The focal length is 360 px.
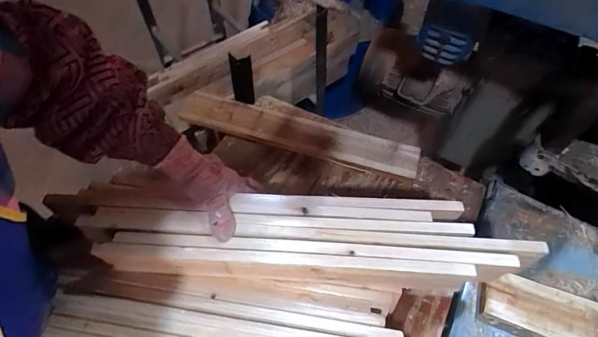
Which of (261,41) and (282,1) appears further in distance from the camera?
(282,1)

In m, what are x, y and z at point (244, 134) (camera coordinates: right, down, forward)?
(-0.111, -0.069, 0.725)

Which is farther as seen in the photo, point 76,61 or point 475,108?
point 475,108

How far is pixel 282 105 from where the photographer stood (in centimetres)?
77.0

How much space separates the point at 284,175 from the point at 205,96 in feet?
0.849

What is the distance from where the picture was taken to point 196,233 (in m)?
0.448

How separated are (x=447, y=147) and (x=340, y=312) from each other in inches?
30.84

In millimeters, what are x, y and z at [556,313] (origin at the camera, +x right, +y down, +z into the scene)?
(397, 225, 549)

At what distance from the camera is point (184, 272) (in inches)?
18.77

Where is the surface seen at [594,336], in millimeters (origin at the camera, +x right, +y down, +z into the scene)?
(445, 252, 534)

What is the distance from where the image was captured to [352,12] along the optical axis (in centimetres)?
141.5

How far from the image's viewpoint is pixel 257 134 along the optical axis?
724mm

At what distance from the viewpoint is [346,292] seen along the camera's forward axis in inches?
19.33

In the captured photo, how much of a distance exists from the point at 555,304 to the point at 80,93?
2.349 ft

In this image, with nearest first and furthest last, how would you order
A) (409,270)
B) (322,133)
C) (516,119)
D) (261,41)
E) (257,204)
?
1. (409,270)
2. (257,204)
3. (322,133)
4. (516,119)
5. (261,41)

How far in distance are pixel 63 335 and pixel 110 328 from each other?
0.056 m

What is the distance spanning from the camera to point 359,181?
684 millimetres

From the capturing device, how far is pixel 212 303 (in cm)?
48.0

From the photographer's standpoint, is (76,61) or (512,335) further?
(512,335)

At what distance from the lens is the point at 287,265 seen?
0.436 m

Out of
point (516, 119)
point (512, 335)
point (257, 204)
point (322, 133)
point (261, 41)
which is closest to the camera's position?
point (257, 204)

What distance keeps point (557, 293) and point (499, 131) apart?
0.488 m

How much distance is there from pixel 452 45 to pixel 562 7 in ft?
0.702
